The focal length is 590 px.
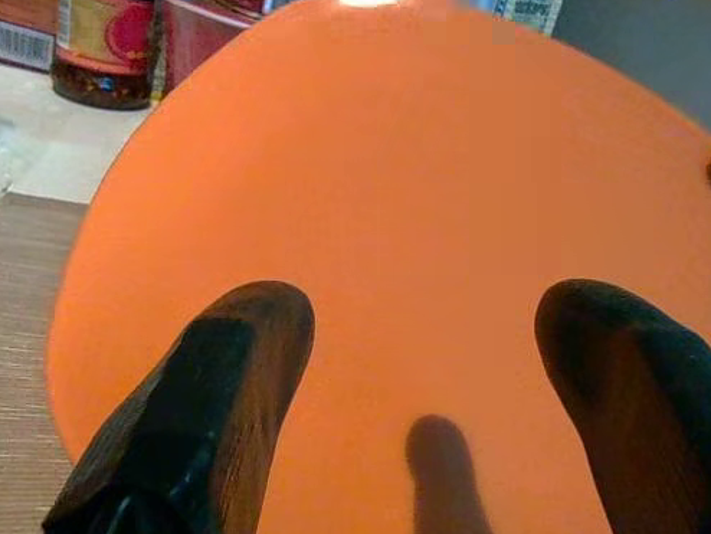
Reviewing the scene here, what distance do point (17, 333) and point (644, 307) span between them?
0.159 metres

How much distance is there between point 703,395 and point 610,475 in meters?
0.023

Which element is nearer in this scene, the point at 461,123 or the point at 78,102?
the point at 461,123

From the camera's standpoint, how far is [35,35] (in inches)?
15.31

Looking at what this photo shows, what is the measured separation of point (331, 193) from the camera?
0.181 meters

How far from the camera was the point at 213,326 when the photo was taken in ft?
0.256

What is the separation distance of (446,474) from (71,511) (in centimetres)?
8.1

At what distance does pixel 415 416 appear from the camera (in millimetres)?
131

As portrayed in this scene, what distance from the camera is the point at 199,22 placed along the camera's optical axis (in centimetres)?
31.6

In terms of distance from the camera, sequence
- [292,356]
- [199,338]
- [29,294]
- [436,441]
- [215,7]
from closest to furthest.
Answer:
1. [199,338]
2. [292,356]
3. [436,441]
4. [29,294]
5. [215,7]

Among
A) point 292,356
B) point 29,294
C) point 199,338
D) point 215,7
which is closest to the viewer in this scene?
point 199,338

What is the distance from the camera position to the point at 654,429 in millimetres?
69

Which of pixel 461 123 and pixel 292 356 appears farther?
pixel 461 123

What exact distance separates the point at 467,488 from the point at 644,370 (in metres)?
0.061

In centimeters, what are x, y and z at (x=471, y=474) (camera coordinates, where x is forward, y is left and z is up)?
(12.3, -2.5, -4.4)

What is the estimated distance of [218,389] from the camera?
0.066 meters

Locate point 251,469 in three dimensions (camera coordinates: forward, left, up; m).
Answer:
(0.073, 0.013, -0.025)

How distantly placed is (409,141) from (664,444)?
14.8 cm

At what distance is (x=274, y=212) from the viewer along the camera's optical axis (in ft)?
0.570

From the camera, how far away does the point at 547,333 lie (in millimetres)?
100

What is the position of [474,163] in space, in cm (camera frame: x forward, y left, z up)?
(19.7, -4.1, 3.6)

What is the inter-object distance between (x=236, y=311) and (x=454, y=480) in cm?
6.6

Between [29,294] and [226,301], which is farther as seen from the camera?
[29,294]
